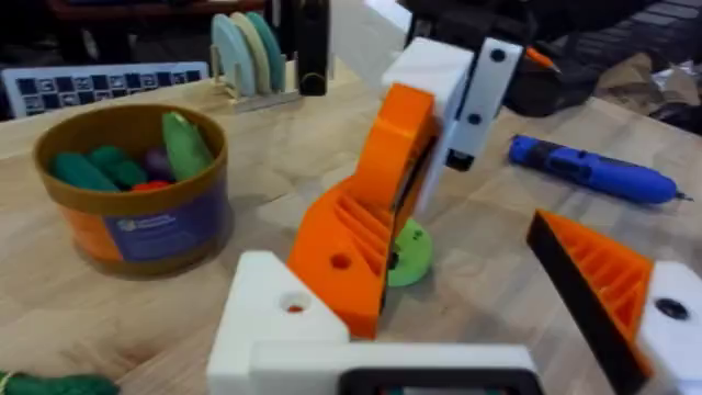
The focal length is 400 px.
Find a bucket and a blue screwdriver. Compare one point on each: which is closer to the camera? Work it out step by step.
Bucket: at (147, 232), depth ≈ 29.6 cm
Blue screwdriver: at (615, 177), depth ≈ 51.1 cm
Depths: 29.6 < 51.1
Closer to the camera: bucket
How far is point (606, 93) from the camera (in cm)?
136.5
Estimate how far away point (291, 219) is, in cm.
41.6
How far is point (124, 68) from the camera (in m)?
1.390
